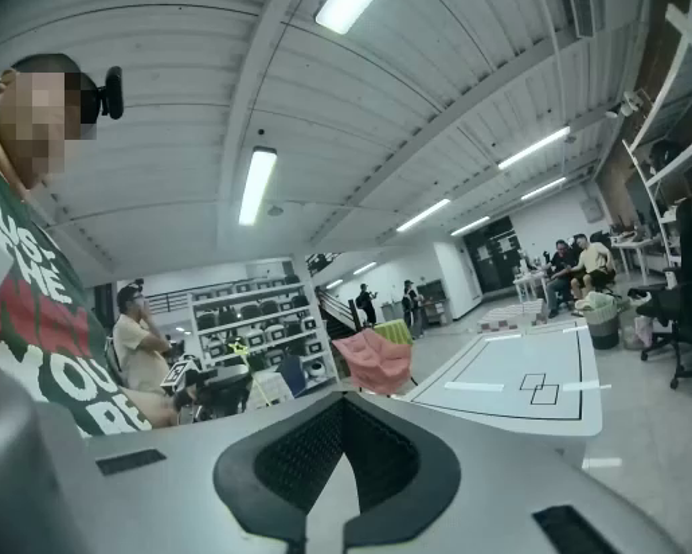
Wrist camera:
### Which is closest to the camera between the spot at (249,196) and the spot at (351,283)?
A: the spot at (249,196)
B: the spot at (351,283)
A

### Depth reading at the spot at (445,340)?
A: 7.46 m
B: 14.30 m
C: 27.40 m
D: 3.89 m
D

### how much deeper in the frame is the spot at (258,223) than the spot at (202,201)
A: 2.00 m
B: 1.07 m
B

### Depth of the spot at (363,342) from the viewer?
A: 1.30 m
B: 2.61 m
B

